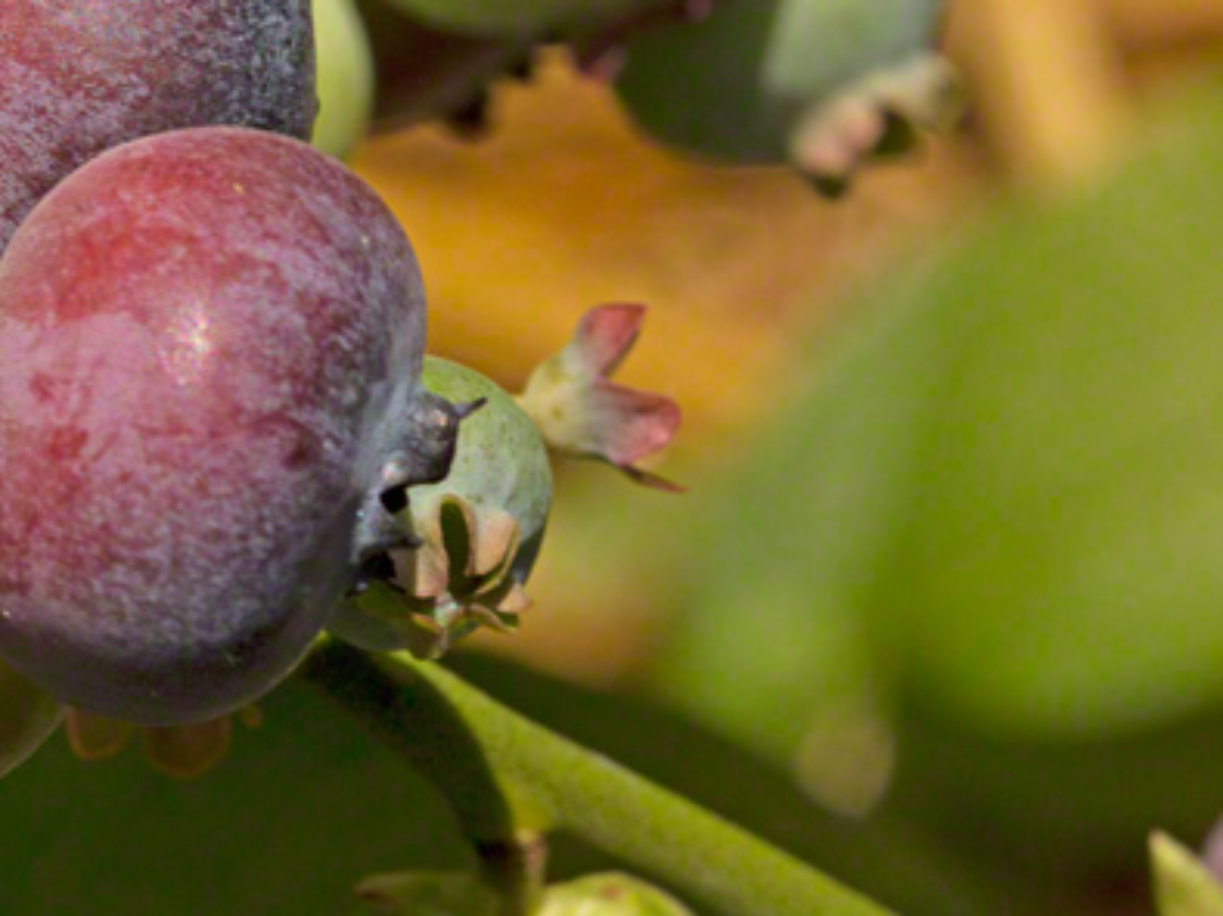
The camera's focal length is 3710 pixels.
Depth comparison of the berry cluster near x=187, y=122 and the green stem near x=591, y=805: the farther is the green stem.
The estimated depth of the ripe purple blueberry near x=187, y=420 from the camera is 78 mm.
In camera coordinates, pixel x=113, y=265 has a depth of 79 mm.
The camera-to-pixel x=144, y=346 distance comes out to 78 mm.
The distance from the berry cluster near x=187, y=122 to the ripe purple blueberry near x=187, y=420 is 10 mm.
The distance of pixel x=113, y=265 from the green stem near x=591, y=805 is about 38 mm.
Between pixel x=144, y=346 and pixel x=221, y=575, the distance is 5 mm.
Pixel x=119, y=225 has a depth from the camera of 80 mm.
